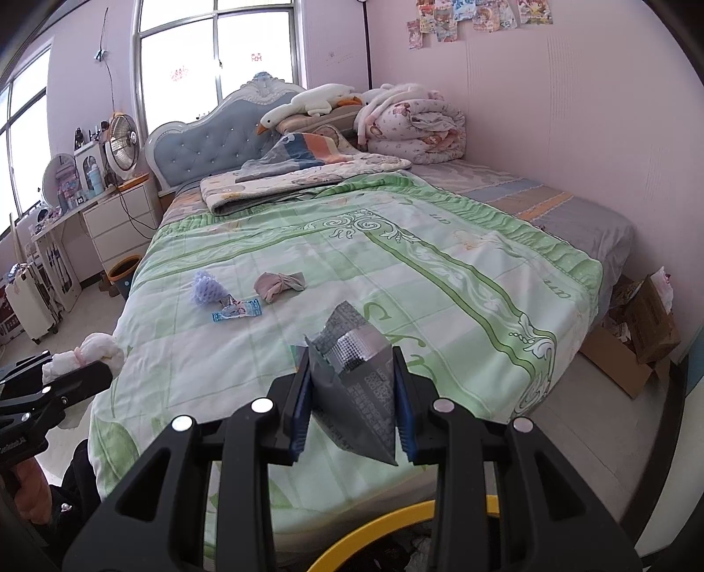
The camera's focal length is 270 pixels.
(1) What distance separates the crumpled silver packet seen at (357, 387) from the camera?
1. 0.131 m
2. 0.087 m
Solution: 2. 0.087 m
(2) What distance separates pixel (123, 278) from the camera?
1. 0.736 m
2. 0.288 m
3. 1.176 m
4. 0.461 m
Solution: 3. 1.176 m
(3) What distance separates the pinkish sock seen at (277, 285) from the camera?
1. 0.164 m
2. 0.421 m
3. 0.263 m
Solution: 2. 0.421 m
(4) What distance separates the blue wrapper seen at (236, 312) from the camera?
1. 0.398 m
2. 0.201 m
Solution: 1. 0.398 m
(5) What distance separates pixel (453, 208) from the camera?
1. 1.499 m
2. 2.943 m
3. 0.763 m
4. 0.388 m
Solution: 3. 0.763 m
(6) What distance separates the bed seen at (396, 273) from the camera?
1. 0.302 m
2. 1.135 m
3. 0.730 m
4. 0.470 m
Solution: 4. 0.470 m
